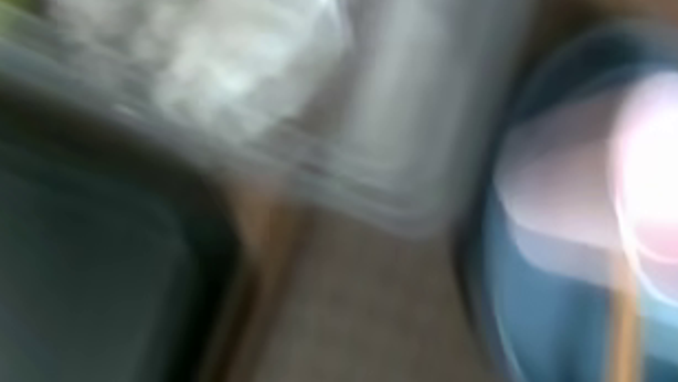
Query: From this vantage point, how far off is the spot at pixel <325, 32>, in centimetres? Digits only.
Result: 30.7
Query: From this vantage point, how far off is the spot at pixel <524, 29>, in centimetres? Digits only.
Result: 36.9
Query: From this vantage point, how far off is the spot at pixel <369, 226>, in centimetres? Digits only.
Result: 32.4
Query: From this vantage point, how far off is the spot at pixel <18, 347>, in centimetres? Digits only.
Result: 25.4
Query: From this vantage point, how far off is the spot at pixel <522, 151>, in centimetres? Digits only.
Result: 32.6
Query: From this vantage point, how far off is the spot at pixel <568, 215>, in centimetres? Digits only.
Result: 30.2
